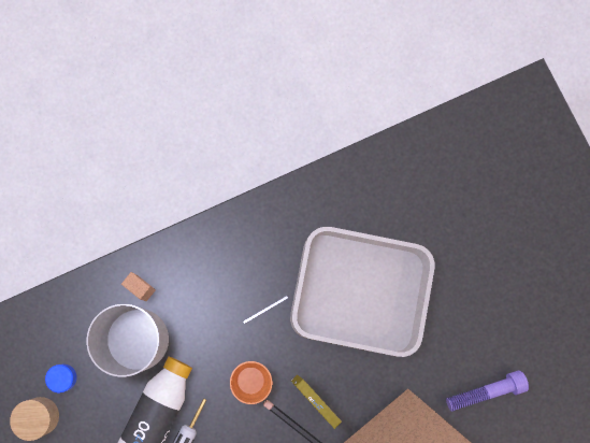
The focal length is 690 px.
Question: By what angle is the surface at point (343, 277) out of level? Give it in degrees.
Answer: 0°

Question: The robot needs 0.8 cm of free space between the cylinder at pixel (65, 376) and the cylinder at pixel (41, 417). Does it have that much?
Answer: yes

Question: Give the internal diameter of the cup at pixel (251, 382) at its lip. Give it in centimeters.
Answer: 4.4 cm

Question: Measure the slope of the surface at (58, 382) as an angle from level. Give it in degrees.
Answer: 0°

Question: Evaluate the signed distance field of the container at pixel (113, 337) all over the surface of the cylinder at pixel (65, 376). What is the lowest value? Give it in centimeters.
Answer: 4.4 cm

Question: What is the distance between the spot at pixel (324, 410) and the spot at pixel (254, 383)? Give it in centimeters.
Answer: 11.0 cm

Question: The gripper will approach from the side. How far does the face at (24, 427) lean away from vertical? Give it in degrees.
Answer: 90°

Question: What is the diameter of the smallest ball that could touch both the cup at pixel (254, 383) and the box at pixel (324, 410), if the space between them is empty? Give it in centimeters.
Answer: 2.3 cm

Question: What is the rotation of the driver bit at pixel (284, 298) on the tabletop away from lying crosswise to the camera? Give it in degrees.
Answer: 31°

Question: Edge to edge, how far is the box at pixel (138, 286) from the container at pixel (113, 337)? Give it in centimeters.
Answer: 0.8 cm

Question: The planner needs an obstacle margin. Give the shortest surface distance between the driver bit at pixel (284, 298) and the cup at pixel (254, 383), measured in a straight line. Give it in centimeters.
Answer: 4.7 cm

